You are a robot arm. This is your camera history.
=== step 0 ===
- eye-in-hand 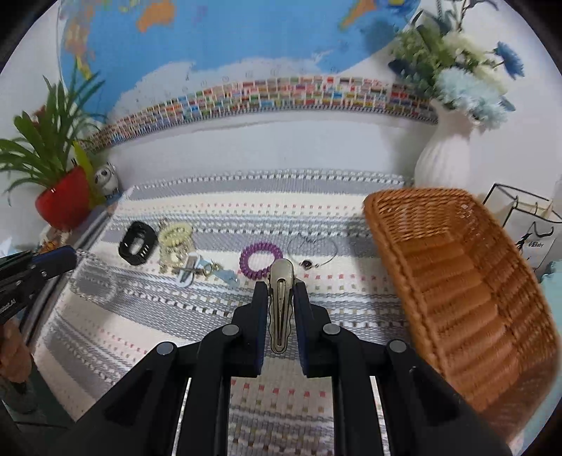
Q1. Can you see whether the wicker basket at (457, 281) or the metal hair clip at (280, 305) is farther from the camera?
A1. wicker basket

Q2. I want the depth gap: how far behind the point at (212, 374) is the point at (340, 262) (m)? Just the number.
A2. 0.19

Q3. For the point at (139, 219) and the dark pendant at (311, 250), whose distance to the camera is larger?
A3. point at (139, 219)

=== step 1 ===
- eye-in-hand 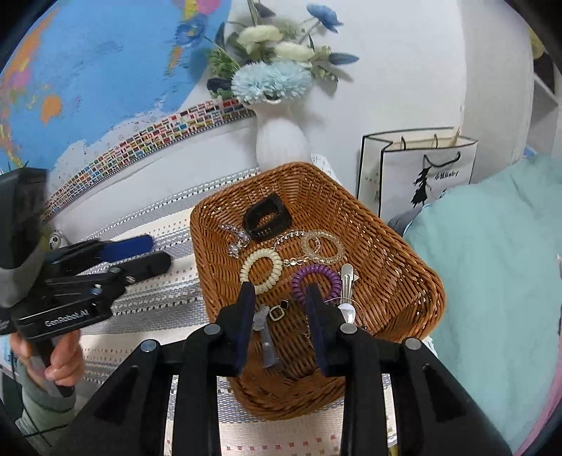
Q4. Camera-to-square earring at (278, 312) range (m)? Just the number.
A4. 0.21

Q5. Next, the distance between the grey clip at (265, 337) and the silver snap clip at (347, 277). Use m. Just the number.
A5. 0.10

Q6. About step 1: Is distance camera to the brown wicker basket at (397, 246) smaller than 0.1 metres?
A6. No.

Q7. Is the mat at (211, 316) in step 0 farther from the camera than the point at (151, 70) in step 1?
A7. No.

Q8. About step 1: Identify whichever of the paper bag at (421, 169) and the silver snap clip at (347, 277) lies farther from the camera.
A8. paper bag

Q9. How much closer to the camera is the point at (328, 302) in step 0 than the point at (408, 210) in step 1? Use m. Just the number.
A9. 0.26

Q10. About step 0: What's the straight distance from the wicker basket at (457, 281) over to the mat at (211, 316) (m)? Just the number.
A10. 0.27

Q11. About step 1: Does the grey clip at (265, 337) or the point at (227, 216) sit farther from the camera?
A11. point at (227, 216)

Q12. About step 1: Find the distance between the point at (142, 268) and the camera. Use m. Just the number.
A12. 0.13

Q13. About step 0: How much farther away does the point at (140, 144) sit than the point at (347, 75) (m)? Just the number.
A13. 0.13

